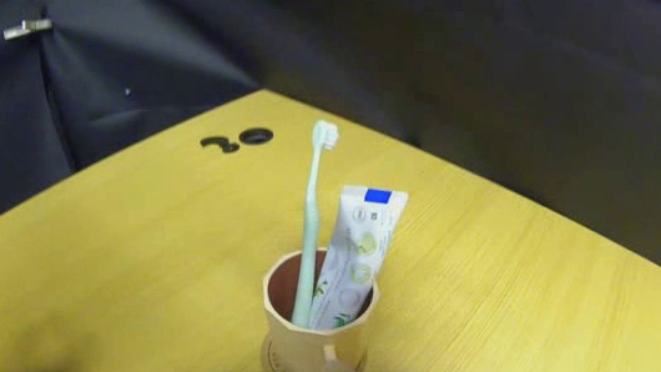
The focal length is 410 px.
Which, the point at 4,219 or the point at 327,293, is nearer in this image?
the point at 327,293

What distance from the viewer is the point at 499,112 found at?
1.416 feet

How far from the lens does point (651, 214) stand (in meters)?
0.348

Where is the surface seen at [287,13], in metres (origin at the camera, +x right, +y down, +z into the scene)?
(-0.062, -0.289, 0.537)

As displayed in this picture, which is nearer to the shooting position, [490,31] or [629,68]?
[629,68]

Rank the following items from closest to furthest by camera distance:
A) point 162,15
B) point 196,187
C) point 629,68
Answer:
point 629,68 → point 196,187 → point 162,15

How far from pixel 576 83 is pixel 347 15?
292 millimetres

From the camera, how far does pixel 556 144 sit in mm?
398

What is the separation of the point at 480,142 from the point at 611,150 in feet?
0.571

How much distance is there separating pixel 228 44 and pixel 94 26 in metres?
0.347

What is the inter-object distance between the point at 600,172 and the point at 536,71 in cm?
14.7

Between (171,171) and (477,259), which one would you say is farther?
(171,171)

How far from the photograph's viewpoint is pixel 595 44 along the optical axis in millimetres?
293

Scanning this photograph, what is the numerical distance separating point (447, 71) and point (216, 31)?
1.471 ft

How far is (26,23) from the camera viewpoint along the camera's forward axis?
619 mm

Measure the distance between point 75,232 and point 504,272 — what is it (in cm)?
50.1

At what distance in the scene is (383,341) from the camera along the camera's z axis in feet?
1.026

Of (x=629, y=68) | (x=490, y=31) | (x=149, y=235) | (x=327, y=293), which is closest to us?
(x=327, y=293)

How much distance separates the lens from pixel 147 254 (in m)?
0.399

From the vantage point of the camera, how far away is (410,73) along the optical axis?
483 millimetres

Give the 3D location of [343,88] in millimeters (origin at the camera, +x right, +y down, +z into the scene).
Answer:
(20, -170, 597)

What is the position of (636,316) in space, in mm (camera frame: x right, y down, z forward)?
(324, 148, 309)

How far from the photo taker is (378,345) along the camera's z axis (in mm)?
309
